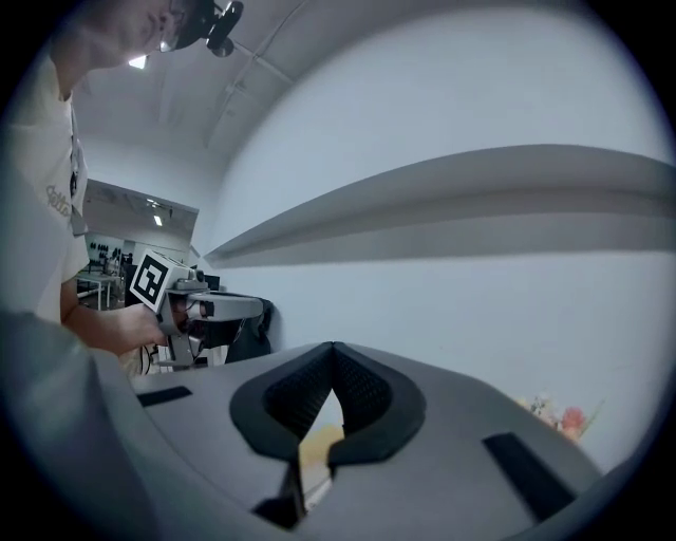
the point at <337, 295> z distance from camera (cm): 53.5
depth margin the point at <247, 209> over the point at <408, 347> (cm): 42.8
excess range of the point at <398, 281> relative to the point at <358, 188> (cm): 5.4
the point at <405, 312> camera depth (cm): 39.0
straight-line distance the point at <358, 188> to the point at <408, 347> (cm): 41.7
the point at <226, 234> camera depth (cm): 104.3
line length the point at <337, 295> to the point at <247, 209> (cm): 70.2
